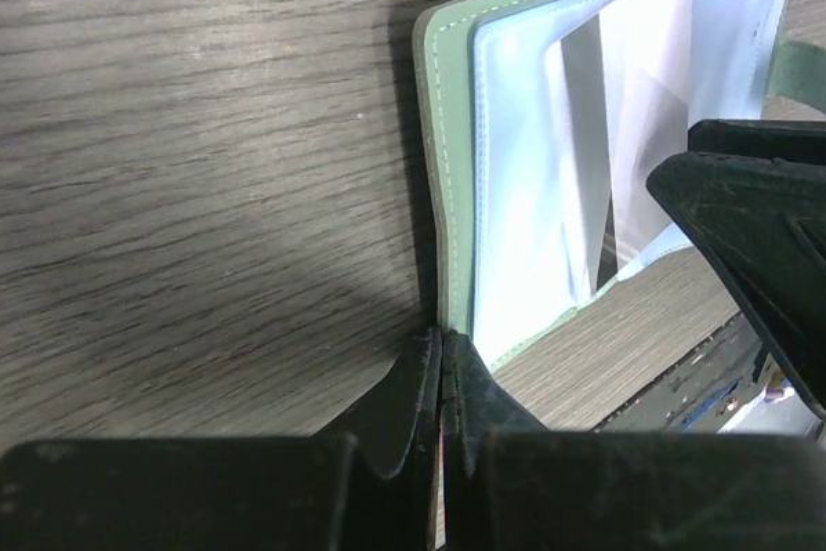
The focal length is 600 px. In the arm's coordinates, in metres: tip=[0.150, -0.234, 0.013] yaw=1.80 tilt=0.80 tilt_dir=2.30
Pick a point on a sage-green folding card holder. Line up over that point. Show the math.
Sage-green folding card holder: pixel (812, 76)
Spot straight below the gripper: (426, 335)
Error right in the picture: about 0.162 m
Error up in the picture: about 0.045 m
Picture right, in the arm's axes = (cos(yaw), sin(yaw)) = (cos(1.80), sin(1.80)) = (-0.227, 0.974)
Picture up, in the arm's axes = (-sin(yaw), cos(yaw)) = (-0.974, -0.227)
Move = error right * picture right + error up * picture up = 0.162 * (-0.227, 0.974) + 0.045 * (-0.974, -0.227) = (-0.081, 0.148) m
Target = tip + move = (0.150, -0.234) + (-0.081, 0.148) = (0.069, -0.086) m
Distance to move = sqrt((-0.081)^2 + 0.148^2) = 0.169 m
Lined up already (within 0.02 m)? 0.169 >= 0.02, so no
